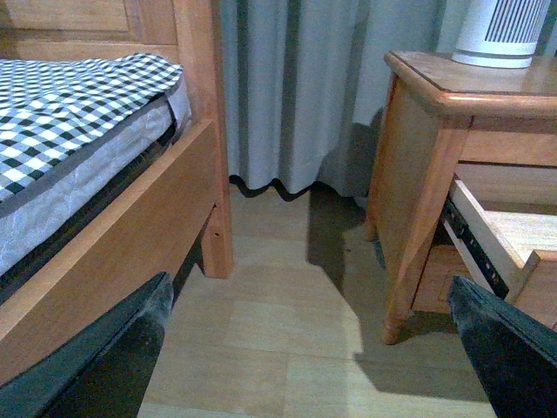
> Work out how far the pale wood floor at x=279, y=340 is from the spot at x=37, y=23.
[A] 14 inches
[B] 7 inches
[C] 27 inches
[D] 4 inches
C
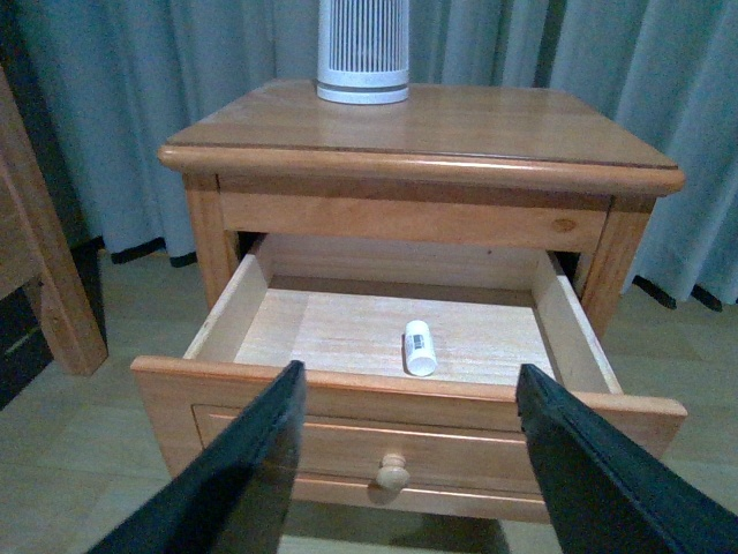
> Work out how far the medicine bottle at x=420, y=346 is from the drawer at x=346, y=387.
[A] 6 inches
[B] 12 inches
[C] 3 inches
A
